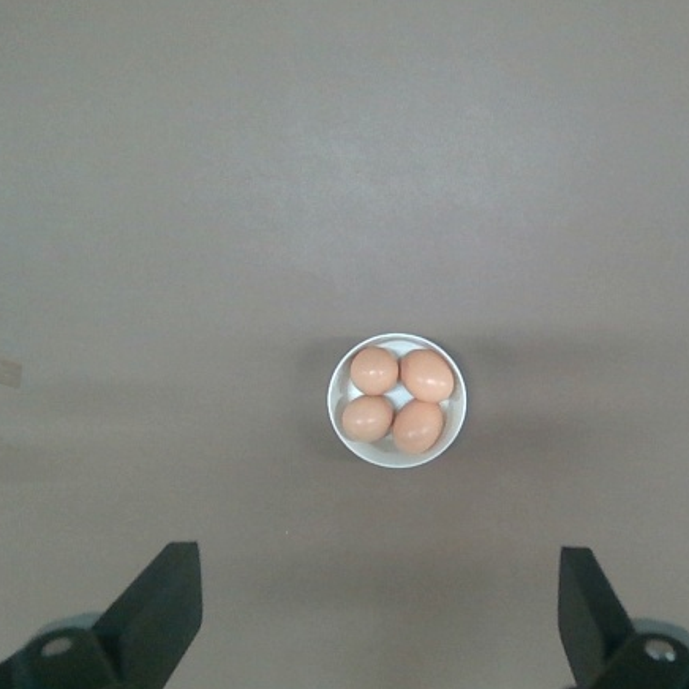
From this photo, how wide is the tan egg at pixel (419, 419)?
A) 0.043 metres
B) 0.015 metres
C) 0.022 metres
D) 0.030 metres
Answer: A)
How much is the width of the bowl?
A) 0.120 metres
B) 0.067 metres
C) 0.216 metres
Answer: A)
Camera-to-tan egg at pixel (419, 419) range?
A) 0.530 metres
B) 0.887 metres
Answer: A)
